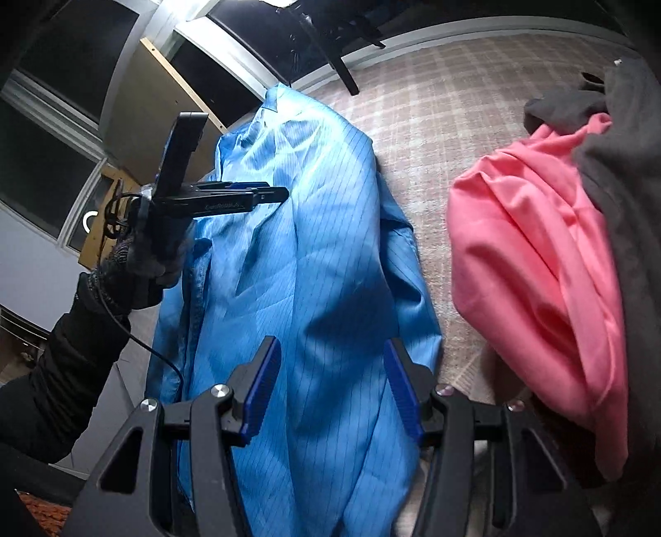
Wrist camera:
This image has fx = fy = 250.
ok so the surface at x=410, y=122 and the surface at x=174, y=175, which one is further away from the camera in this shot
the surface at x=410, y=122
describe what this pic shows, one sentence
A wrist or gripper camera view of a blue pinstriped garment laid on a checked beige cover, with dark gripper jaws in front, a gloved hand holding another black gripper device at left, and pink and dark grey cloth at right.
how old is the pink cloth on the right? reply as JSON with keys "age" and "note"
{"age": null, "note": "can't tell the age from a photo"}
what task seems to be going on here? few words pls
handling or folding clothes
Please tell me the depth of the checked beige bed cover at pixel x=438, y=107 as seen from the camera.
about 20.3 cm
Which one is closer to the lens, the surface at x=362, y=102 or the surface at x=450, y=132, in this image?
the surface at x=450, y=132
